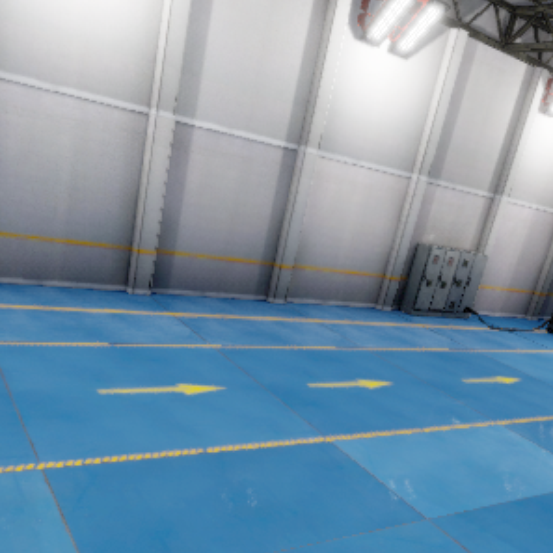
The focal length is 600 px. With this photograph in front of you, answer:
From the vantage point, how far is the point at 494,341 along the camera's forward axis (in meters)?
17.7

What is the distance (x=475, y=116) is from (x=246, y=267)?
8679 mm

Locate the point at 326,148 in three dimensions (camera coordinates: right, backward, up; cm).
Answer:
(133, -1645, 324)

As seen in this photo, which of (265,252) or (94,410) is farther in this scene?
(265,252)

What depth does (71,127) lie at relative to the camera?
512 inches

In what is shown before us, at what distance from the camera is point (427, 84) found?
695 inches

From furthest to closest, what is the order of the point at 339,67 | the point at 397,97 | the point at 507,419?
1. the point at 397,97
2. the point at 339,67
3. the point at 507,419

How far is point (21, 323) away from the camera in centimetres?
1068

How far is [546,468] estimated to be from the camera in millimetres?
9047

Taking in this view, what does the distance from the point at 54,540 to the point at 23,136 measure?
31.3 ft

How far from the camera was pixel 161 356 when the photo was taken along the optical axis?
1046cm

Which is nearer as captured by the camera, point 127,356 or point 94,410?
point 94,410

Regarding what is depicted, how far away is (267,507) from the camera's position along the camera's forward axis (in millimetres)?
6342

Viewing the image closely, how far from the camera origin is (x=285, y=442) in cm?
808

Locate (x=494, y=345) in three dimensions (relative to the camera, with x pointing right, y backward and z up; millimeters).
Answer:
(6338, -17186, -2093)

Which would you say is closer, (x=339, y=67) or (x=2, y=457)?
(x=2, y=457)

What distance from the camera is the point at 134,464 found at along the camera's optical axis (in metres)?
6.68

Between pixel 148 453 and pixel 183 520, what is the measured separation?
140 centimetres

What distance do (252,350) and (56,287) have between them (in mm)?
4861

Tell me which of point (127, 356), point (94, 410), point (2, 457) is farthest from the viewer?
point (127, 356)

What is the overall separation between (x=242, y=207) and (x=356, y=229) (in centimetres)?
383

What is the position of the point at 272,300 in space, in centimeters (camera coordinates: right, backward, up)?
(-10, -1650, -77)

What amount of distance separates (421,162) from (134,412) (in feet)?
41.9
